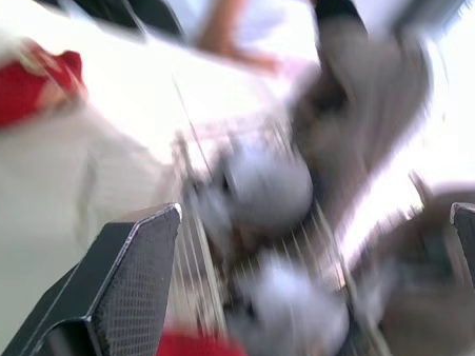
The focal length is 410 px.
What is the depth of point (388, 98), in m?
0.253
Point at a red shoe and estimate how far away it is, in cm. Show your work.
Location: (38, 81)
Edges: (6, 61), (28, 118)
Span in the image = sqrt((28 - 6)**2 + (118 - 61)**2) = 61 px
Physical span ~ 6.7 cm
Depth = focal length * physical span / span in the image = 410 * 6.7 / 61 = 45.0 cm
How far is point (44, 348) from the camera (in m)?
0.056
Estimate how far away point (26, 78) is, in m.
0.428
